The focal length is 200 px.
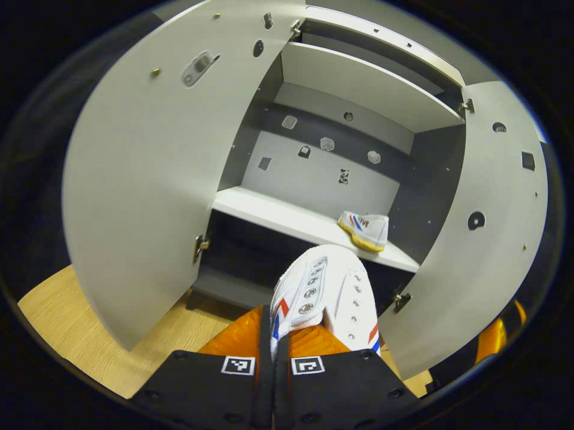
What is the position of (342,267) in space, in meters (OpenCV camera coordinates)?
(0.046, 0.048, 0.146)

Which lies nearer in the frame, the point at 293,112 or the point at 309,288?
the point at 309,288

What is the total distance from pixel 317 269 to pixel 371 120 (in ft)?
1.84

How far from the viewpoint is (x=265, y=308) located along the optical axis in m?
0.13

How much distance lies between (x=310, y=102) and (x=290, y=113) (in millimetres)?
75

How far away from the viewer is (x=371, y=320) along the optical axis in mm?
104

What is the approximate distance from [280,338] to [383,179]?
1.869ft

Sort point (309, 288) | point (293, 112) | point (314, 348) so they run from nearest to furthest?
point (314, 348), point (309, 288), point (293, 112)

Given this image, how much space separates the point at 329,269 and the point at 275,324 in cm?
6.3

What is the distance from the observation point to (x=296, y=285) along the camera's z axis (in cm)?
13.4

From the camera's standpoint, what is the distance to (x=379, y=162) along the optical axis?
0.51 metres

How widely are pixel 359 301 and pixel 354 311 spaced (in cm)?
1.1

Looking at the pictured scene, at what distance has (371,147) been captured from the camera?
19.59 inches

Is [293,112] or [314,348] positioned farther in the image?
[293,112]

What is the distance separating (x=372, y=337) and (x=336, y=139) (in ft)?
1.75

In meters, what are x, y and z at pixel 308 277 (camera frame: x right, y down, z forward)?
(0.017, 0.054, 0.138)

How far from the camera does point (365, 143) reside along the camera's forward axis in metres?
0.49

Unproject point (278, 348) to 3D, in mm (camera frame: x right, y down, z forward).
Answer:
(-2, 75, 73)

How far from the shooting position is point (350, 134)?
48.9cm

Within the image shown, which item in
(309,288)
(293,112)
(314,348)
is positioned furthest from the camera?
(293,112)

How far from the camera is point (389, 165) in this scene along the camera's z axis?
1.679 ft

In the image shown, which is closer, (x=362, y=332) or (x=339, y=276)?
(x=362, y=332)

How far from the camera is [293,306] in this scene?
0.11 metres
